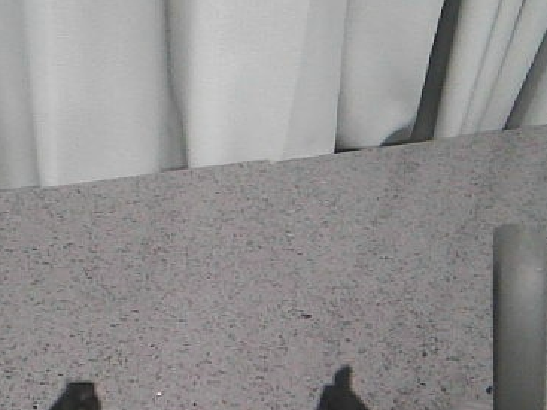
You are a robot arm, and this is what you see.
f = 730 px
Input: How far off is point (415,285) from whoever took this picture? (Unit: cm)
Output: 49.6
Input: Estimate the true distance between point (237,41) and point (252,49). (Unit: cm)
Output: 1.3
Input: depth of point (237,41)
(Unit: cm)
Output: 50.8
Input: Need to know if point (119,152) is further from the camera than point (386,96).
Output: No.
